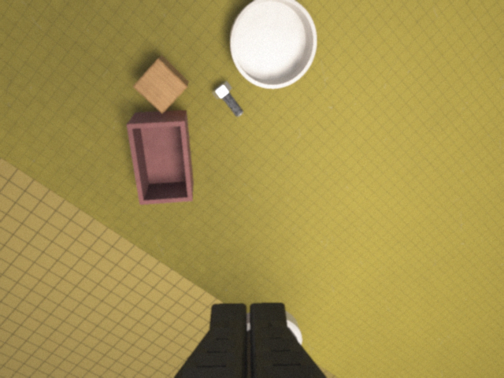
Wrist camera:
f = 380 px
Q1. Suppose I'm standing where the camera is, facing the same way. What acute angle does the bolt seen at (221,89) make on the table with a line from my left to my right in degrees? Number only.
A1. 54

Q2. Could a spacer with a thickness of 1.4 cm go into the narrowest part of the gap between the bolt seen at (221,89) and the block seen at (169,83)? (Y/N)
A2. Y

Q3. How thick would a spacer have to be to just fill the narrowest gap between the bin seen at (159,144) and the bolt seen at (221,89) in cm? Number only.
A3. 3.0

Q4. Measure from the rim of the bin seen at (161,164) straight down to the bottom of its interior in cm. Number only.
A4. 4.0

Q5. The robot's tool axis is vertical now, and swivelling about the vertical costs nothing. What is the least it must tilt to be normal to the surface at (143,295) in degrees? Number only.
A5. 0

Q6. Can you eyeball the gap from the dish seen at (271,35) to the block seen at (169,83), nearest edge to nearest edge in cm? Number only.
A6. 4.6

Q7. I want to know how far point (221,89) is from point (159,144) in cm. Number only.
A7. 8.4

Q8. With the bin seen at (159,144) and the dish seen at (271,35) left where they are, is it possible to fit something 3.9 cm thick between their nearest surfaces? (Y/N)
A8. Y

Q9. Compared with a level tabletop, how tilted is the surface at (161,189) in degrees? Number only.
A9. 90

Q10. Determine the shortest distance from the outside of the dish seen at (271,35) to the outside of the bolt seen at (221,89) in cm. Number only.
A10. 1.6

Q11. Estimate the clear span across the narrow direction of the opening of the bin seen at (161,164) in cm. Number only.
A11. 4.1

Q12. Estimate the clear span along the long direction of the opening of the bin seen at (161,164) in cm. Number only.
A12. 6.9

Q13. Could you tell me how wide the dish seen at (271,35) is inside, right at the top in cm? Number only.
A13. 6.9

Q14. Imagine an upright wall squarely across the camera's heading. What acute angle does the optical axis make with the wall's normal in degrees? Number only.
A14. 65

